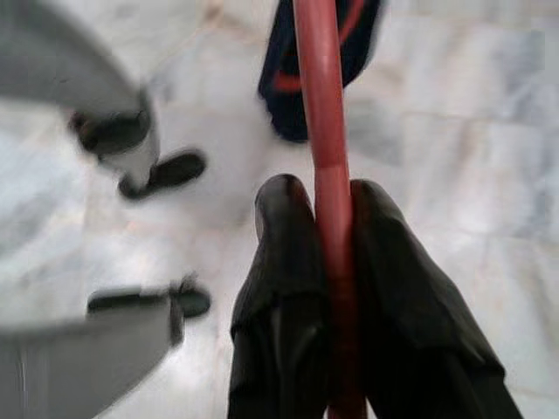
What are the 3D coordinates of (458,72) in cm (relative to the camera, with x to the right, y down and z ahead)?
(40.8, -30.6, 81.3)

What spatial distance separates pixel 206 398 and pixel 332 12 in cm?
70.7

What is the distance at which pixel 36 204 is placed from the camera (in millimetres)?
695

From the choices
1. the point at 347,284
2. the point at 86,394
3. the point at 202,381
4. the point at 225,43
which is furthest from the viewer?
the point at 225,43

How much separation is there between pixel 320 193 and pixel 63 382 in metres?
0.224

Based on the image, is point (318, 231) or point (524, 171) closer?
point (318, 231)

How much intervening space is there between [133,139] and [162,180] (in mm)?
285

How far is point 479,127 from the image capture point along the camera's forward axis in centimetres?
79.6

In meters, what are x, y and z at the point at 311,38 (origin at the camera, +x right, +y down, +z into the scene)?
(0.006, -0.036, 0.077)

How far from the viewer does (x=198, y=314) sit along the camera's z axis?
660 mm

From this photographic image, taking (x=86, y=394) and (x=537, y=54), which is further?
(x=537, y=54)

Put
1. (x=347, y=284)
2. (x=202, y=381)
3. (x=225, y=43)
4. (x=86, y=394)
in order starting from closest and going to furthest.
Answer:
(x=347, y=284)
(x=86, y=394)
(x=202, y=381)
(x=225, y=43)

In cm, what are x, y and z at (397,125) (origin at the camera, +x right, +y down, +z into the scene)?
(25.8, -17.6, 78.7)

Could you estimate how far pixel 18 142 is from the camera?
28.27 inches

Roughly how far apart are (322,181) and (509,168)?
868 millimetres

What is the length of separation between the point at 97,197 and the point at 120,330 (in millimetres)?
515

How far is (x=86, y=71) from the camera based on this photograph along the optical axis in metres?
0.303

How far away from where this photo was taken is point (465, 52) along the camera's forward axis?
2.693 ft

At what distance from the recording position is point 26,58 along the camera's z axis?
10.00 inches

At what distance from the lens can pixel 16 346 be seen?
18.8cm

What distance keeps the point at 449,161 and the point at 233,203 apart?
483 mm

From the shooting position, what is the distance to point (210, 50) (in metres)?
0.775

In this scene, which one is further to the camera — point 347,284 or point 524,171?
point 524,171
